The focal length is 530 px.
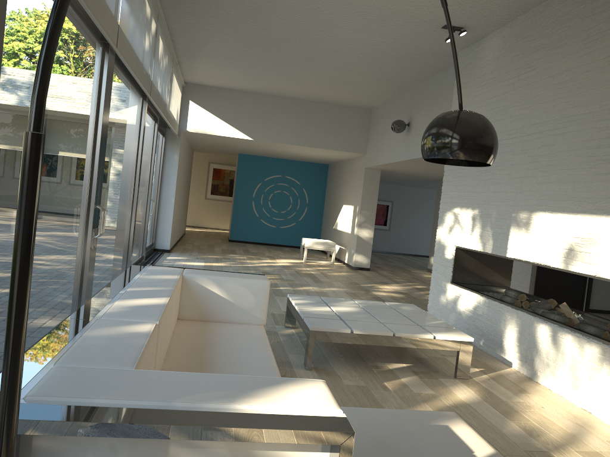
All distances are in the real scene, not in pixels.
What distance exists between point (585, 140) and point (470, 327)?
2.11 meters

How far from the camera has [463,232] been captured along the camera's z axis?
17.8 feet

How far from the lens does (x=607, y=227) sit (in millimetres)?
3445

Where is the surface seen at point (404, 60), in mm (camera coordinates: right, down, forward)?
(1230, -2002, 6548)

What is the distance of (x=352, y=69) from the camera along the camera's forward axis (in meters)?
7.23

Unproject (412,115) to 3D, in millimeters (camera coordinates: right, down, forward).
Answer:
(1575, -1562, 7735)

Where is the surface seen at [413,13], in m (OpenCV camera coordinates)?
(1.02, -1.97, 5.01)

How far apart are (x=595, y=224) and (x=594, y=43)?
1.30 meters

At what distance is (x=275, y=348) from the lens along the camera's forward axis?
4.11 metres

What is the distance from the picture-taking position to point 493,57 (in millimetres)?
5176

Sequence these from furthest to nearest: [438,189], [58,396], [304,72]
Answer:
[438,189] > [304,72] > [58,396]

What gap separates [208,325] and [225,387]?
71.2 inches

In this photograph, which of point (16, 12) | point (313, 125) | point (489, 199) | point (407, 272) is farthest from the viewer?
point (407, 272)

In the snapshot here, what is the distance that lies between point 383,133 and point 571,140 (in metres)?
5.29

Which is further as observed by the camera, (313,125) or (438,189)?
(438,189)

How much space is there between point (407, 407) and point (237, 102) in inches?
291

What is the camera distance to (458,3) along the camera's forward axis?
4.66 meters

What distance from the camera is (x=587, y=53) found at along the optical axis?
12.5ft

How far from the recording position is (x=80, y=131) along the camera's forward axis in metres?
3.28

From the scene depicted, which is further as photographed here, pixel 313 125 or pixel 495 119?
pixel 313 125

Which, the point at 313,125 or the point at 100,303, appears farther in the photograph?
the point at 313,125

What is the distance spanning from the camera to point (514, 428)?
9.96 feet

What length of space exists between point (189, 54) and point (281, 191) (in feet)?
20.0
